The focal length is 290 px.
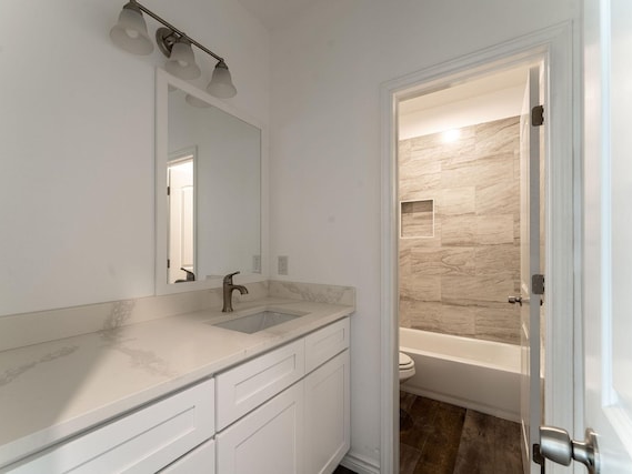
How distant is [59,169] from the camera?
102cm

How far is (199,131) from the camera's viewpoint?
5.08ft

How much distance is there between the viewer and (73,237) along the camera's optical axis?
105 cm

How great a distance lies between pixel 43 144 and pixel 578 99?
1.96 metres

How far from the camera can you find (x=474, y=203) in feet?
9.15

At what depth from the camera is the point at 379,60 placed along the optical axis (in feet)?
5.25

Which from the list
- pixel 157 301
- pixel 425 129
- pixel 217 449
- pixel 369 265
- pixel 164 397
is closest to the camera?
pixel 164 397

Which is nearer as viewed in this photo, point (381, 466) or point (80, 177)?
point (80, 177)

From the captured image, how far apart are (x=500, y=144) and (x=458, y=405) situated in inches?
87.1

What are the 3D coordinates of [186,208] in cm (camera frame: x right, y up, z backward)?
(-68, 15, -148)

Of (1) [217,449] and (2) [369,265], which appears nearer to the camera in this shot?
(1) [217,449]

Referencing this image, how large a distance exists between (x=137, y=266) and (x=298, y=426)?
98 centimetres

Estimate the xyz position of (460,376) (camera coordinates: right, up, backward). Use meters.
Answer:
(1.08, -1.05, -2.27)

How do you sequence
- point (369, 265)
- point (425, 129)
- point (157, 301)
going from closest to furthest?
point (157, 301) < point (369, 265) < point (425, 129)

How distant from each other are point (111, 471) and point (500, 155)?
3.19 m

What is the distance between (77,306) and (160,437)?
2.15 ft

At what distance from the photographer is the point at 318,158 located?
1.78 meters

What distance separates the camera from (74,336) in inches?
40.7

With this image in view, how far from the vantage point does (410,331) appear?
3.04 m

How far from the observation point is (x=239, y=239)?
180 cm

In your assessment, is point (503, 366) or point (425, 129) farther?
point (425, 129)

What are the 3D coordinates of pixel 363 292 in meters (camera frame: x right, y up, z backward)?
(0.26, -0.30, -1.63)

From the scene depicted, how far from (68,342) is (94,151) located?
0.73m
